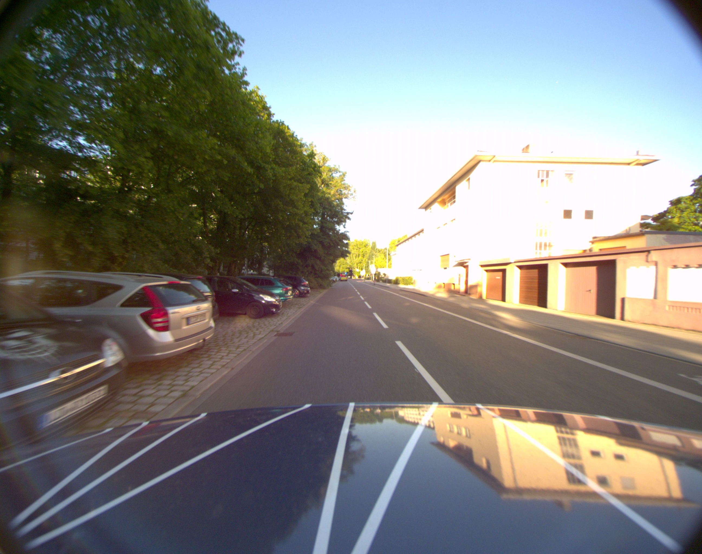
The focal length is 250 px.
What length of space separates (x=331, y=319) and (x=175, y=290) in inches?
232

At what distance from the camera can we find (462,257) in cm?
2087

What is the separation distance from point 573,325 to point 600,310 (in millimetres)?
1948

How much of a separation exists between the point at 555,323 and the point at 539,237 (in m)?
11.7

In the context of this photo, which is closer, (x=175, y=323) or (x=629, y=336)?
(x=175, y=323)

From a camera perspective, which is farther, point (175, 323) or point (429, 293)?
point (429, 293)

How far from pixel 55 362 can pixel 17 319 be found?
872 mm

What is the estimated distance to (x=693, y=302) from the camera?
7105mm

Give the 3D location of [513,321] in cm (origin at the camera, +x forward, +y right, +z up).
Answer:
(1026, 671, -175)

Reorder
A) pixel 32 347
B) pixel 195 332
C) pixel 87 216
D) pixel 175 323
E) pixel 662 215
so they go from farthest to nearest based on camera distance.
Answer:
pixel 662 215
pixel 87 216
pixel 195 332
pixel 175 323
pixel 32 347

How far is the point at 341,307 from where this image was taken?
13005mm

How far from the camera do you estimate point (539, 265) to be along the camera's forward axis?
42.0 ft

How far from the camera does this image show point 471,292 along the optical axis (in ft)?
63.0

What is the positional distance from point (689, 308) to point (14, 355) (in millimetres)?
13741

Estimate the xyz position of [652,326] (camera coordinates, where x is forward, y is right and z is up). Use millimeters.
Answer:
(8007, 9733, -1504)

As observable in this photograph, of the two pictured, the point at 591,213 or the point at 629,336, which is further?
the point at 591,213

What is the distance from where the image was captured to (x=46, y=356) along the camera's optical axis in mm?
2376

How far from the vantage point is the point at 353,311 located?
12.0 meters

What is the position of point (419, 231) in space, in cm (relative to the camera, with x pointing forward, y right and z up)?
(6324, 1731, 1243)

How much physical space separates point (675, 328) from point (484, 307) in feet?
24.9

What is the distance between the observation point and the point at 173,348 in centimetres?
376

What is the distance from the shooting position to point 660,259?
7.84m

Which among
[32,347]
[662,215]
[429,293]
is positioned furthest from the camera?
[662,215]
